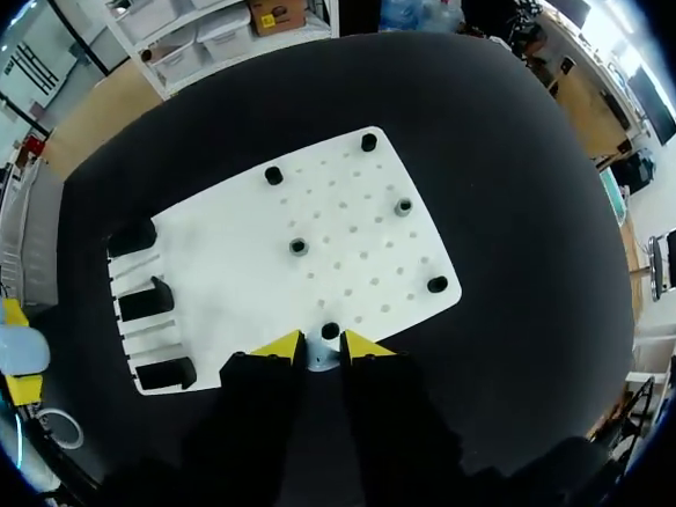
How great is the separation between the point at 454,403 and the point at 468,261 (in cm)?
11.7

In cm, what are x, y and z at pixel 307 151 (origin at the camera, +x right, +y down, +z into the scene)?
(-2.5, -8.3, 18.6)

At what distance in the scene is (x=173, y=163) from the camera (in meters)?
0.20

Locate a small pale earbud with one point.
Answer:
(320, 354)

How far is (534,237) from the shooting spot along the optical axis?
0.585 ft

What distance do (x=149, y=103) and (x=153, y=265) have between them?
2034 millimetres

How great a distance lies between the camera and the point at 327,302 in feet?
0.54

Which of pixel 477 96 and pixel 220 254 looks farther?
pixel 477 96

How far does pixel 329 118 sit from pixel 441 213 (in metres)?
0.13

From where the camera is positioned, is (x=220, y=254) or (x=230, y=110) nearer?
(x=220, y=254)

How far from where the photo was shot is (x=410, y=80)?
0.21 m

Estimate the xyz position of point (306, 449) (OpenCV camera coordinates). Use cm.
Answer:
(-2.4, 15.9, 14.9)

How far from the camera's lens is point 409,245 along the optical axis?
172 millimetres

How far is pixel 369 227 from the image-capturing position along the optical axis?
174 millimetres

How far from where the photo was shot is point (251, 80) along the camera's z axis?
0.703 ft

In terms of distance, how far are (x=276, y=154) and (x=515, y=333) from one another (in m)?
0.26

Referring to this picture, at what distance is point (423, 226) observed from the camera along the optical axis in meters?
0.17

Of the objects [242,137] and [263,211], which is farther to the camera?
[242,137]
